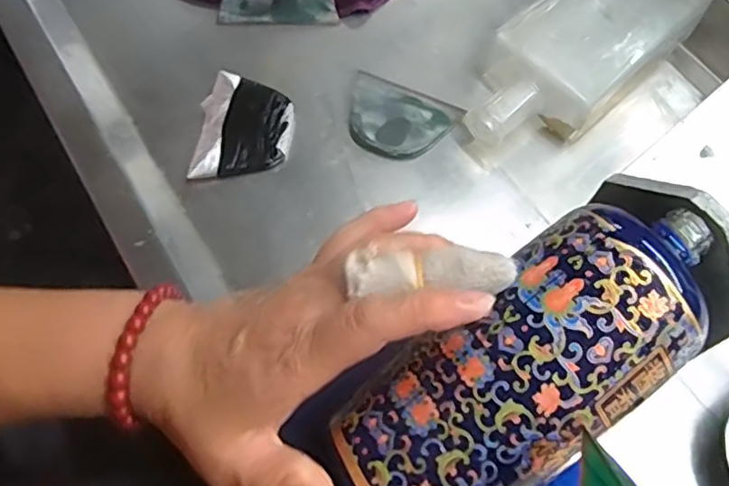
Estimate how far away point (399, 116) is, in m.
0.444
